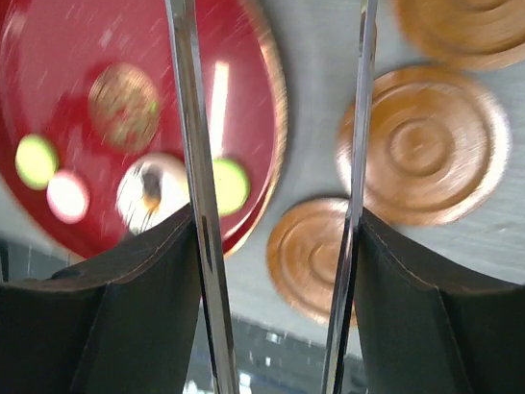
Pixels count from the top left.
Measuring x from the photo's centre, increasing to the left, is the pink pastry's horizontal error positive or negative? Positive.
Suppose the image is mirrored across its horizontal midline. Is the white donut then left or right of centre? Left.
Measured horizontally, which side edge of the photo is a shorter distance from the white donut: left or right? Left.
Would the red tray near (69, 5) be right of centre in a horizontally flipped copy of this image? Yes.
